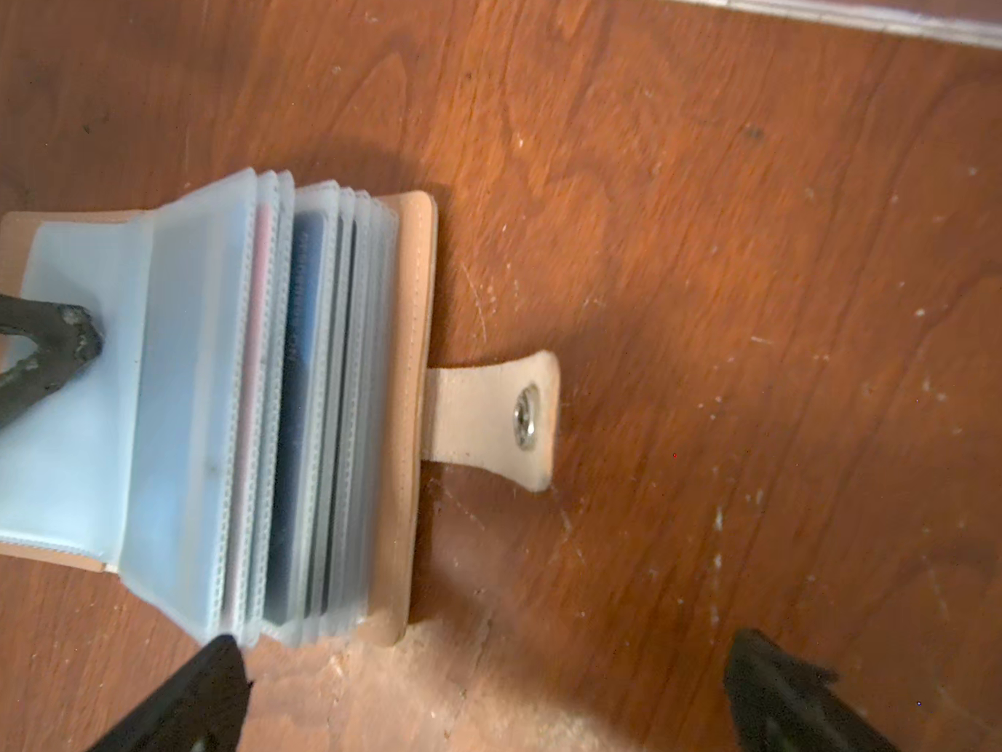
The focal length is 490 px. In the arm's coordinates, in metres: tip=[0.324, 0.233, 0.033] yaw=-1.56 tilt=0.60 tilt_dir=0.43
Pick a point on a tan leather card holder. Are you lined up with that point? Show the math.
Tan leather card holder: at (417, 331)
Spot straight below the gripper: (517, 620)
Gap right in the image ≈ -0.023 m
Gap up in the image ≈ 0.064 m
Image right, in the arm's axes = (cos(yaw), sin(yaw)) = (cos(-1.56), sin(-1.56)) = (0.011, -1.000)
Image up, in the arm's axes = (-sin(yaw), cos(yaw)) = (1.000, 0.011)
Move = gap right × image right + gap up × image up = -0.023 × (0.011, -1.000) + 0.064 × (1.000, 0.011) = (0.064, 0.024) m
Goal = tip + move = (0.324, 0.233) + (0.064, 0.024) = (0.388, 0.257) m
Distance to move = √(0.064² + 0.024²) = 0.068 m
Lined up (within 0.02 m)? 0.068 ≥ 0.02, so no
